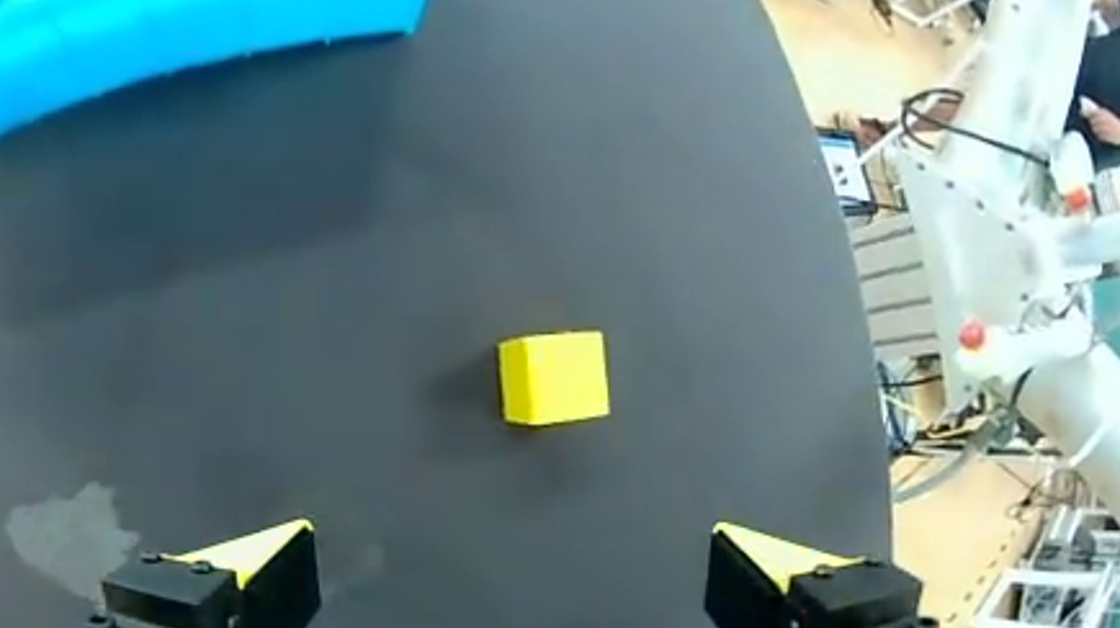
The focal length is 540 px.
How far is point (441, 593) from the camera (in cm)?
19.1
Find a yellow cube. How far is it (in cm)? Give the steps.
Location: (552, 374)
Edges: (549, 337), (557, 424)
Apparent size = √((557 - 549)² + (424 - 337)²) = 87 px
Real size ≈ 3.0 cm
Distance = focal length × real size / apparent size = 540 × 3.0 / 87 = 18.6 cm
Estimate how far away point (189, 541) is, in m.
0.162
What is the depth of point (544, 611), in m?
0.204
